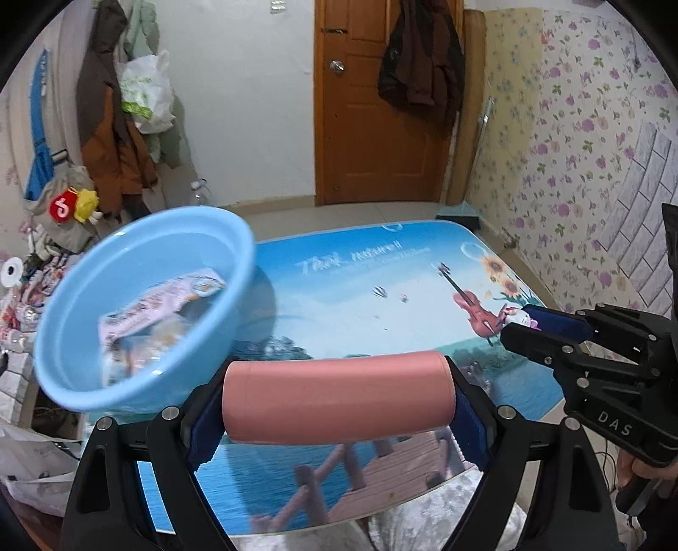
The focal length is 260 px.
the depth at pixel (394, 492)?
145 millimetres
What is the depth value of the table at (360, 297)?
299 millimetres
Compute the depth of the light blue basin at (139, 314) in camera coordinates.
206 millimetres
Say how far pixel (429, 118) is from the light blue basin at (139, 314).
1678 millimetres
